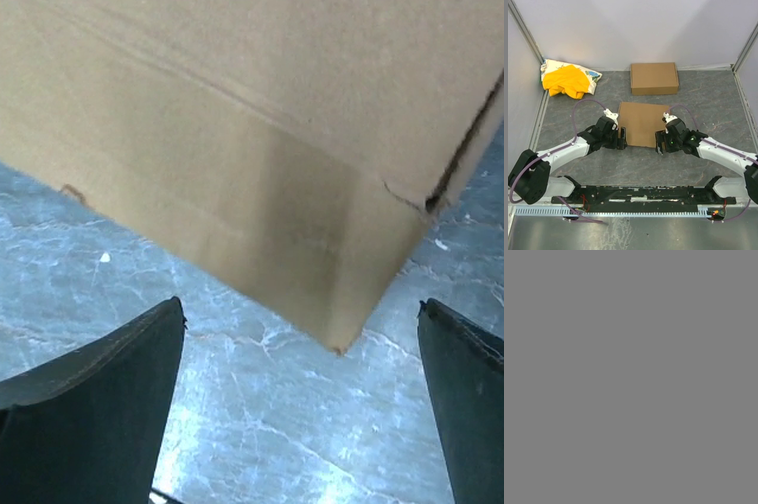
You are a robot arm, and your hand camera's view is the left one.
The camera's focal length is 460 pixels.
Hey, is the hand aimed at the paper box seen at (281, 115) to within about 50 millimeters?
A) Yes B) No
B
